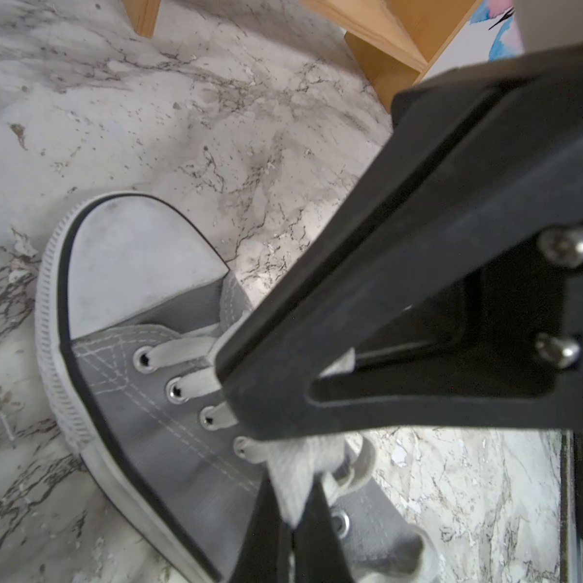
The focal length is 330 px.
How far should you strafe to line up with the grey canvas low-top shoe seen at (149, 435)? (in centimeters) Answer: Left: 5.0 centimeters
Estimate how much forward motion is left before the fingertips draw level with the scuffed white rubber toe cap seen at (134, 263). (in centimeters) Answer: 5.6 centimeters
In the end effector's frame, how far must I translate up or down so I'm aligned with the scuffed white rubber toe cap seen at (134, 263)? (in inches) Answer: Up: 1.6 inches
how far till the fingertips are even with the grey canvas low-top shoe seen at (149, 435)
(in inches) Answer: 0.9 inches
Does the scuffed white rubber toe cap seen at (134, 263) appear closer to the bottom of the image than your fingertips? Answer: No
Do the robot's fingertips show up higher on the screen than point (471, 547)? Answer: Yes
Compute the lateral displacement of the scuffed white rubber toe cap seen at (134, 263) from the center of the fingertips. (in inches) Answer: Left: 2.3 inches
